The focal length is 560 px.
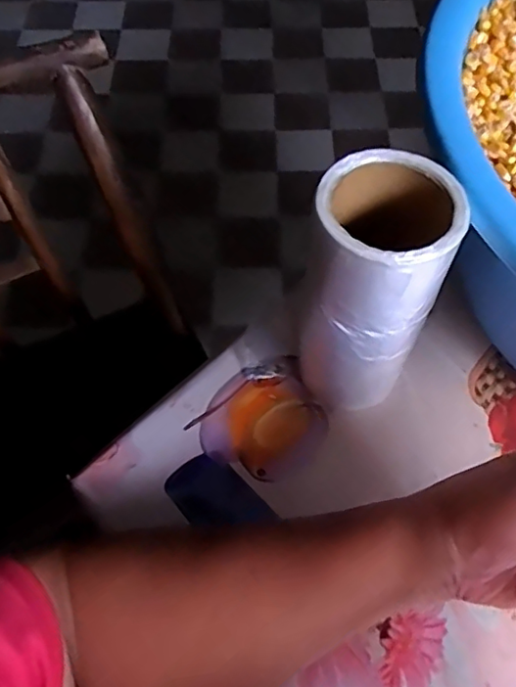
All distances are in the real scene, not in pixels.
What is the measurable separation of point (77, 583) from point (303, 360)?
8.19 inches

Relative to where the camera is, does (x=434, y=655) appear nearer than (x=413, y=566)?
No

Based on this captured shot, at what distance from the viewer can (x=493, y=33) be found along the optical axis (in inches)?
15.04

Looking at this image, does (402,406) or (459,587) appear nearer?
(459,587)

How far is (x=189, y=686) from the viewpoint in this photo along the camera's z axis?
276mm

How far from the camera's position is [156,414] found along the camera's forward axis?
40.6 centimetres

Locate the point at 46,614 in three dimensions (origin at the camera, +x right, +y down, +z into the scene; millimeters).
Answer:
(-100, 128, 268)

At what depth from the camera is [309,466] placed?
15.10 inches

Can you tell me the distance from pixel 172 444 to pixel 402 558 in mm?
180

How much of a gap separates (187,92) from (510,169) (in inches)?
50.21

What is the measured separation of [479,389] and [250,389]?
17.0 cm

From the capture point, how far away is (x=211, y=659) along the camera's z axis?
276 mm

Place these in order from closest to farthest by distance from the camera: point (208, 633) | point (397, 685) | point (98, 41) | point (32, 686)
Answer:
point (32, 686) < point (208, 633) < point (397, 685) < point (98, 41)

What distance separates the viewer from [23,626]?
0.255 m

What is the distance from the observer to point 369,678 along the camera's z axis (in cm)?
32.5

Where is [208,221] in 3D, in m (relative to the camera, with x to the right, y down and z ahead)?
(-0.105, -0.257, 1.192)

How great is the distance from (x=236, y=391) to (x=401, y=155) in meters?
0.203

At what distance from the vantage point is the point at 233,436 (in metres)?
0.398

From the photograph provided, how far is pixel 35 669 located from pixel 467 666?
0.782 ft

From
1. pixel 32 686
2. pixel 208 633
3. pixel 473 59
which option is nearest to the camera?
pixel 32 686

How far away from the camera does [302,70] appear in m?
1.395

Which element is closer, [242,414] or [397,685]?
[397,685]

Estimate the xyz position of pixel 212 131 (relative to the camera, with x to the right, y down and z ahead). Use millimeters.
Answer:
(-111, -525, 1400)
